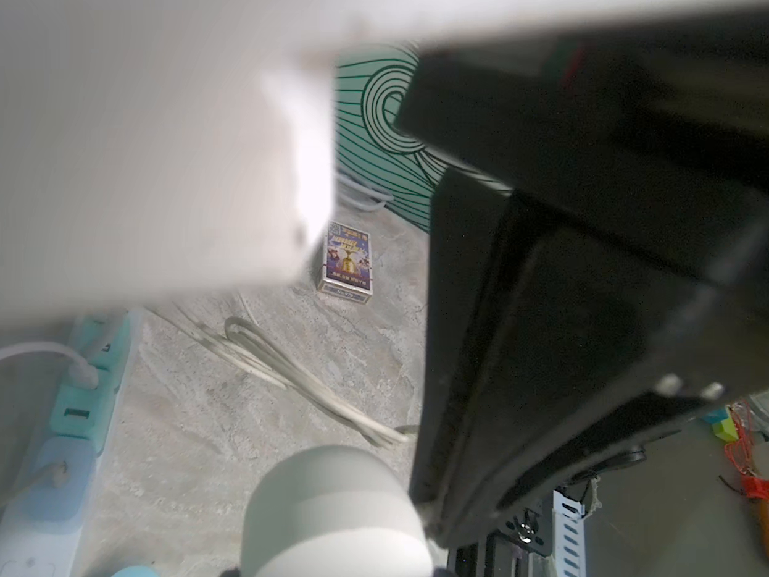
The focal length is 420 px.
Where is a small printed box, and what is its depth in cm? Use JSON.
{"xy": [346, 275], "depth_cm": 45.3}
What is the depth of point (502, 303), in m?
0.075
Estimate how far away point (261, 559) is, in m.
0.075
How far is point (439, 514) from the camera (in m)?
0.103
